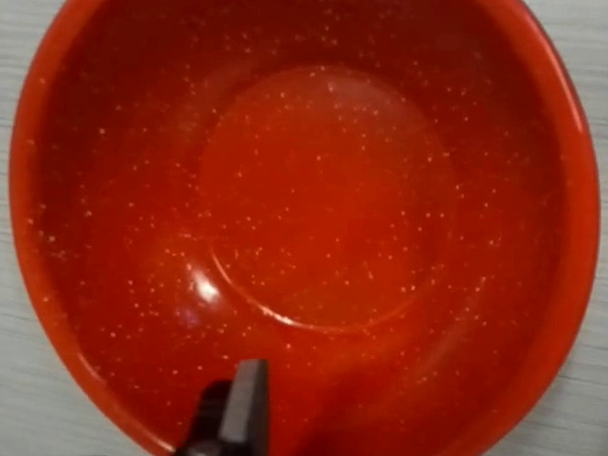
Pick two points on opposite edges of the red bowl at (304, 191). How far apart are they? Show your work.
Real span ≈ 16.2 cm
Edge pixels: (15, 239), (597, 239)
Apparent span = 597 − 15 = 582 px
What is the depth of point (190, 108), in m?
0.22
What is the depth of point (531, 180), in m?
0.17
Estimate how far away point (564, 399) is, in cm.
23.3
